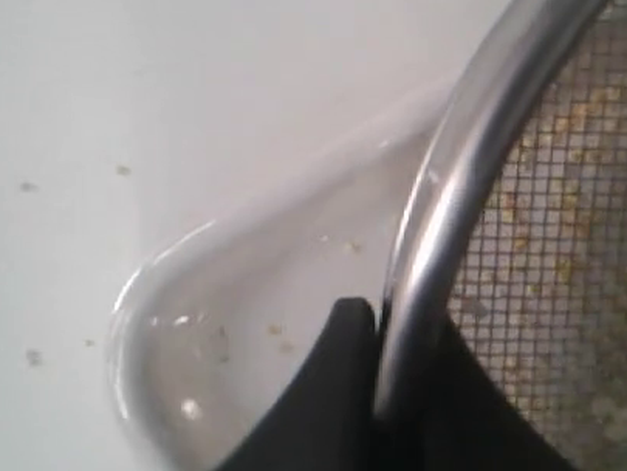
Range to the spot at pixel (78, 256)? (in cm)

It's about 16 cm away.

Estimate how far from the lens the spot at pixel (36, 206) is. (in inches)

Close to 6 in.

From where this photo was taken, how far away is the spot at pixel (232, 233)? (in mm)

157 mm, roughly.

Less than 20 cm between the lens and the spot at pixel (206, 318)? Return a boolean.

True

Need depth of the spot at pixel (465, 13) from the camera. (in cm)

Roughly 15 cm.

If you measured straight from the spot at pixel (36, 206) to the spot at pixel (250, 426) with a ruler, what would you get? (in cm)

I'd say 6 cm.

